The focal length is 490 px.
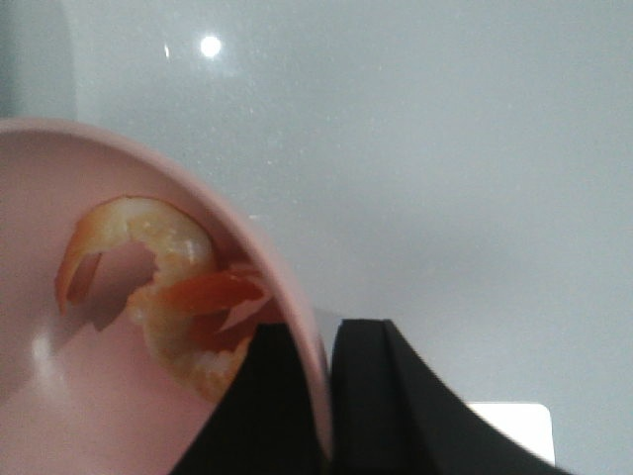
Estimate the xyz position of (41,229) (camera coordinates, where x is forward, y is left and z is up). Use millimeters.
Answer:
(142, 79, -1)

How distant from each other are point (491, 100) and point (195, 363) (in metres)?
0.150

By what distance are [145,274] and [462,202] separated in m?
0.124

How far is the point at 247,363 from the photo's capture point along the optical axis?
96 mm

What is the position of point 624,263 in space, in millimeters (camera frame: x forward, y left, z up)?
(187, -118, -14)

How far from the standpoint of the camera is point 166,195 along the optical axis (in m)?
0.139

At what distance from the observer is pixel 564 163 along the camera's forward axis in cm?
19.3

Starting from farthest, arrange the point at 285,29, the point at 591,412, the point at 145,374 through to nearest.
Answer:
the point at 285,29, the point at 591,412, the point at 145,374

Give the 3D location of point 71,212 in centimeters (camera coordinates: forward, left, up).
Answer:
(14.1, 6.9, 0.4)

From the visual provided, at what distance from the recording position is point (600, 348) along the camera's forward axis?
7.33 inches

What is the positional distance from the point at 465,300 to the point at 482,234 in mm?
27

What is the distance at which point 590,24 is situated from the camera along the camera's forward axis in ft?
0.637

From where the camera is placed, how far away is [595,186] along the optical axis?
190mm

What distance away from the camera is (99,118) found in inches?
8.61

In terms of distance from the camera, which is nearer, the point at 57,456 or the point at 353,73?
the point at 57,456

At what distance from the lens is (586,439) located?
0.607 feet

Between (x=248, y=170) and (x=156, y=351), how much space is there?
85 mm

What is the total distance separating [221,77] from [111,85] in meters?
0.052

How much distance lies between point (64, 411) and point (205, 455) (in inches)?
4.17

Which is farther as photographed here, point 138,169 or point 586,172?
point 586,172

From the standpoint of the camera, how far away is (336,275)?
0.202 m

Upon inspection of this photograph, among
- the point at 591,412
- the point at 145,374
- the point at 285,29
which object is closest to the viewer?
the point at 145,374
